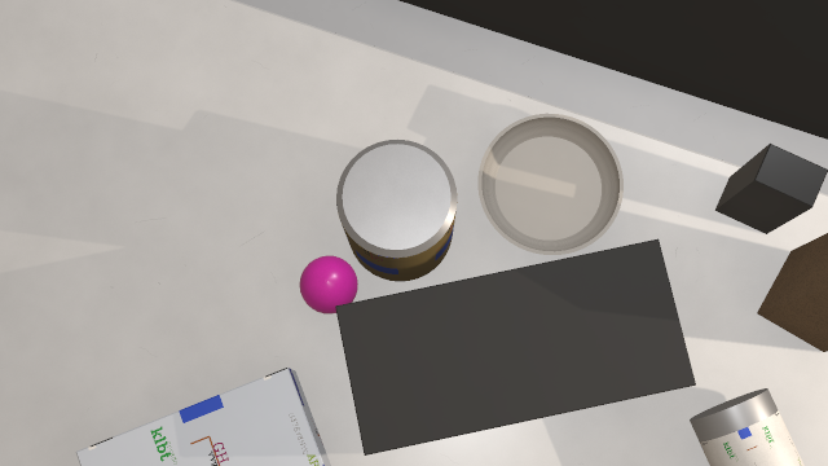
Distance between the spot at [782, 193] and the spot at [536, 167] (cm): 17 cm
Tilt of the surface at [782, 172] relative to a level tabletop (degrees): 0 deg
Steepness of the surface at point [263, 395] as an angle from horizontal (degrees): 0 deg
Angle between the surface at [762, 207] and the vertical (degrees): 0 deg
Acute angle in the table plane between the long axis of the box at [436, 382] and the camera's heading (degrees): 81 deg
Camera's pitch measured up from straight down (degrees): 11 deg
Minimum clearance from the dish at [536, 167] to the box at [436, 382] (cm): 1 cm
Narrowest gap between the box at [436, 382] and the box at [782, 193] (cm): 7 cm
